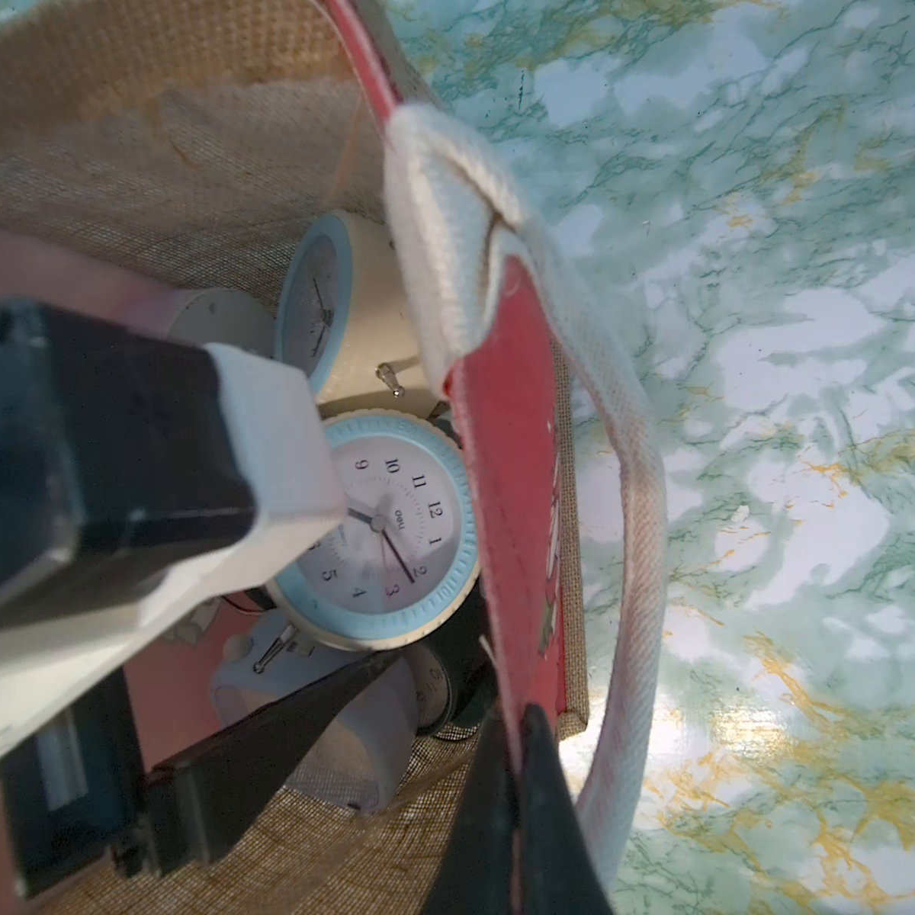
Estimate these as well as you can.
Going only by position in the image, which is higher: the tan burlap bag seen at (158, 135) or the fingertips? The tan burlap bag seen at (158, 135) is higher in the image.
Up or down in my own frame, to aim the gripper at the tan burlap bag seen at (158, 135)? To aim directly at the tan burlap bag seen at (158, 135), the end effector must shift, in its own frame, up.
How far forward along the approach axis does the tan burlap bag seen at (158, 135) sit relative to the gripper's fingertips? The fingertips would come level with the tan burlap bag seen at (158, 135) after a forward move of 11.2 centimeters.
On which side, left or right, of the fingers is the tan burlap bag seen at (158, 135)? From the hand's current position, the tan burlap bag seen at (158, 135) is to the left.
